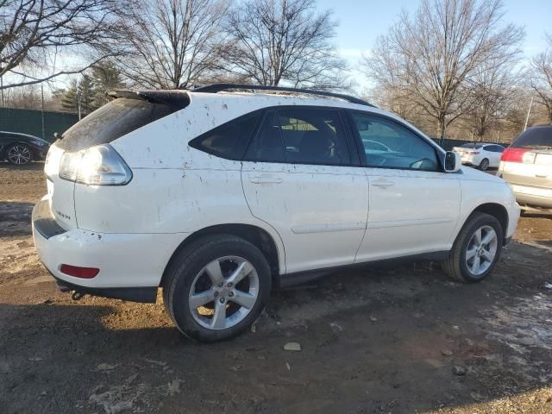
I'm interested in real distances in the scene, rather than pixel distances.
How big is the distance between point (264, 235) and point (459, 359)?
1.63 meters

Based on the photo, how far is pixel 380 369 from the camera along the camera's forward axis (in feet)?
9.87

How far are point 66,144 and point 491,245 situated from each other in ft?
13.9

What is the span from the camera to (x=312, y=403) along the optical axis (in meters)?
2.61

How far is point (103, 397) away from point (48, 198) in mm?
1534

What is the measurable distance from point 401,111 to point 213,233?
104 ft

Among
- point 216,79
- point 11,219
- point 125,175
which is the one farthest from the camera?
point 216,79

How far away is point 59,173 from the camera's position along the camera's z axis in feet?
9.64

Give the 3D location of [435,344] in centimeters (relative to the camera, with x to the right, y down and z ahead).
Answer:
(120, 104, 337)

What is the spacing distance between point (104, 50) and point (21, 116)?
947 centimetres

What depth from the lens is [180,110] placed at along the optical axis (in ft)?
9.73

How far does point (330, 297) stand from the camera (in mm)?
4113

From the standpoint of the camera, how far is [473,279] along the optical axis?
4.68 m

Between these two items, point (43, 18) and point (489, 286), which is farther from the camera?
point (43, 18)

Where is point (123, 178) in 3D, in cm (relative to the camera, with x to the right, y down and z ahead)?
(-91, -17, 267)

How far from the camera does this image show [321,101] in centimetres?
365

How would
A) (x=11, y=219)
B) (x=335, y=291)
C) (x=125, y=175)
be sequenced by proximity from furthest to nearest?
(x=11, y=219) > (x=335, y=291) > (x=125, y=175)

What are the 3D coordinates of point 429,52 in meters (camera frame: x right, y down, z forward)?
(10.15, -10.27, 29.70)

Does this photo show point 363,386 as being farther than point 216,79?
No

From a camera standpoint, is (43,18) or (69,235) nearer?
(69,235)

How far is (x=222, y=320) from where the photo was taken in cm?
315

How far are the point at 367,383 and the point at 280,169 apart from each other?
5.05 feet

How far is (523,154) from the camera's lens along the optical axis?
7.48 metres
